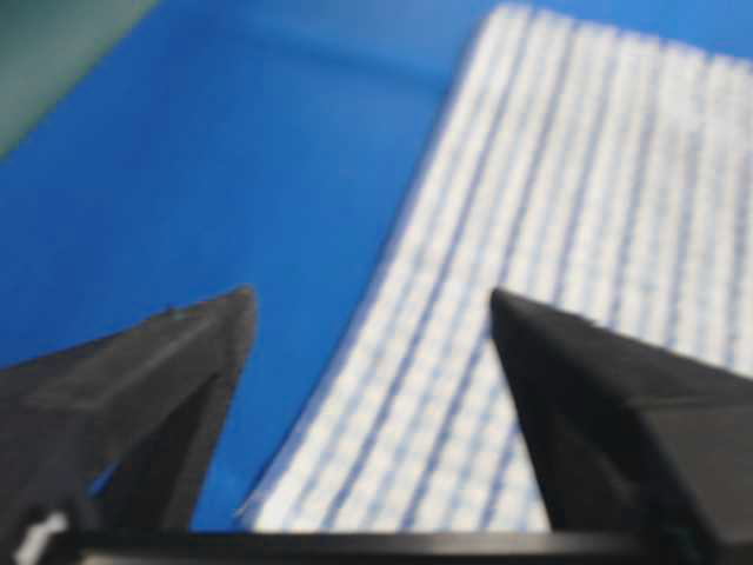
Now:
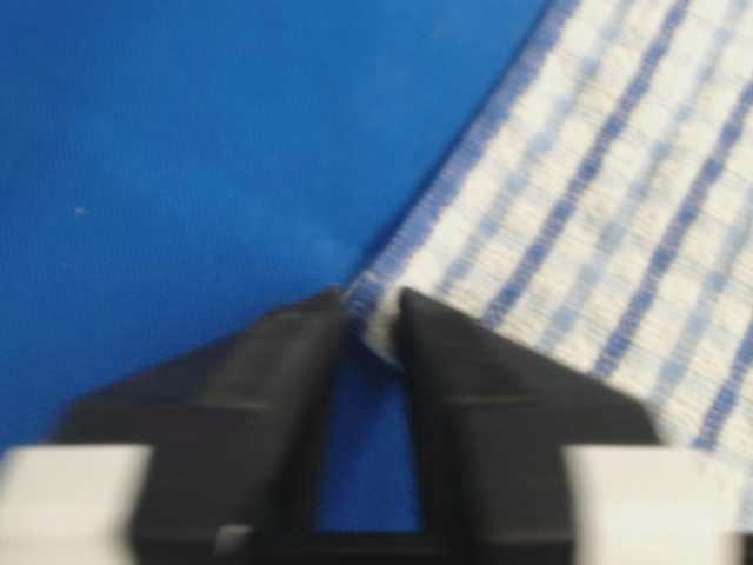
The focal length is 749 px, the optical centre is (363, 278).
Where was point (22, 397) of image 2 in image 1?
out of view
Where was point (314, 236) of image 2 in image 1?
[217, 478]
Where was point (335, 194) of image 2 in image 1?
[229, 451]
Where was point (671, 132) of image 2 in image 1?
[426, 388]
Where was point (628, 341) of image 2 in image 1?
[410, 519]
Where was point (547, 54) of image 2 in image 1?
[351, 350]
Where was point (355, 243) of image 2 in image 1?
[242, 479]
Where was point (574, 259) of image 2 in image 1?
[374, 473]
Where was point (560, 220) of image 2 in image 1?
[364, 450]
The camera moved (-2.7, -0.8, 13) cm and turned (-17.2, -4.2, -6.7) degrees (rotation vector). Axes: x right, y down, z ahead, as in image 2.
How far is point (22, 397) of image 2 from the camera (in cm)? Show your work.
In image 1: out of view, so can't triangulate
Estimated depth ≈ 16.4 cm
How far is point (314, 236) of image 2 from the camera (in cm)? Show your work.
In image 1: (217, 478)
Lens distortion: small
Without the rotation = (217, 478) rotated by (17.2, 4.2, 6.7) degrees = (269, 234)
Parallax in x = 269 - 314 = -45 px
Pixels from centre = 269 - 363 = -94 px
Depth = (focal length * move right - pixels from centre * move ahead) / parallax = (749 * (-2.7) - (-94) * 13) / (-45) = (-2022.3 - (-1222)) / (-45) = -800.3 / (-45) = 17.8 cm
